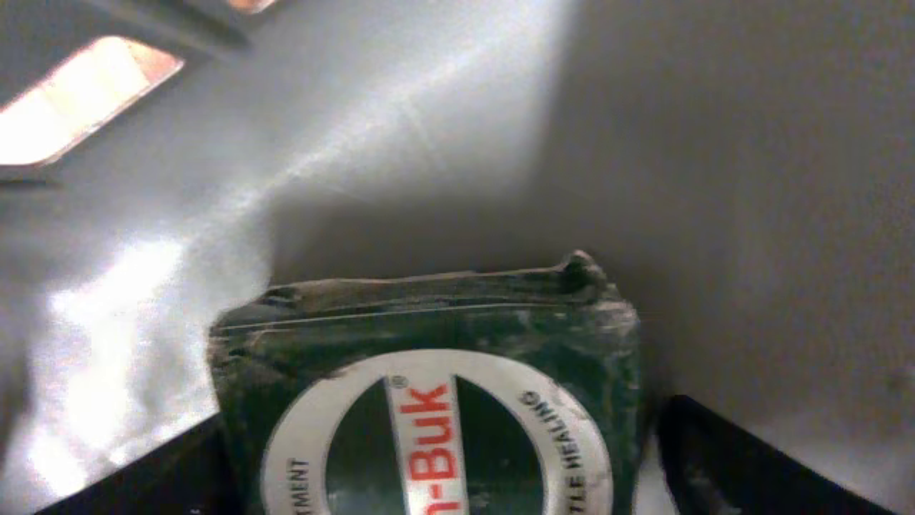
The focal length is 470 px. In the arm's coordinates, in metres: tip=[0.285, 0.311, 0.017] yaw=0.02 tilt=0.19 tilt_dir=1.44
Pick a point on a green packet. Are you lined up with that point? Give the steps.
Green packet: at (426, 394)
Where the gripper would land: (456, 422)
Gap right in the image ≈ -0.006 m
Gap up in the image ≈ 0.017 m
Image right, in the arm's axes = (cos(yaw), sin(yaw)) = (cos(0.02), sin(0.02)) = (1.000, 0.020)
Image up, in the arm's axes = (-sin(yaw), cos(yaw)) = (-0.020, 1.000)
Move = gap right · image right + gap up · image up = -0.006 · (1.000, 0.020) + 0.017 · (-0.020, 1.000) = (-0.006, 0.017) m
Goal = tip + move = (0.285, 0.311) + (-0.006, 0.017) = (0.279, 0.328) m
Distance to move = √((-0.006)² + 0.017²) = 0.018 m
Lined up (within 0.02 m)? 0.018 < 0.02, so yes
